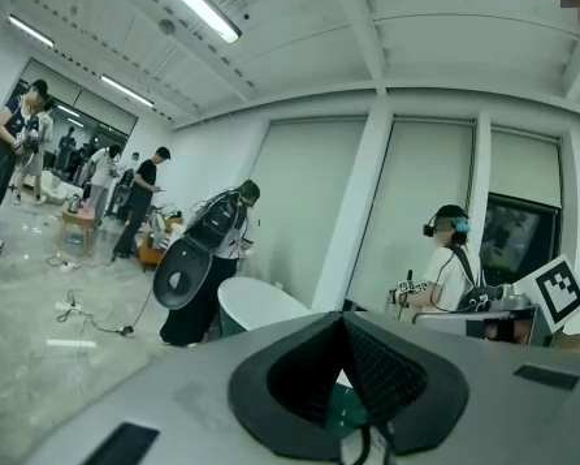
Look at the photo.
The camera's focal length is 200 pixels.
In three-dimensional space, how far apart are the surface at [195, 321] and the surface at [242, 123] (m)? ~2.73m
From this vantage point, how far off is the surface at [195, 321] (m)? It's 1.47m away.
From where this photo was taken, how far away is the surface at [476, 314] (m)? Close to 0.13m.
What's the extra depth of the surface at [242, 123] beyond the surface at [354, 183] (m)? 1.25m more distance.
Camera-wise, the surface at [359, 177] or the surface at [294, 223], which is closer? Pretty sure it's the surface at [359, 177].
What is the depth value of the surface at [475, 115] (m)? It's 1.06m away.
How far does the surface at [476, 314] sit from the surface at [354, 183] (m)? Approximately 1.60m.
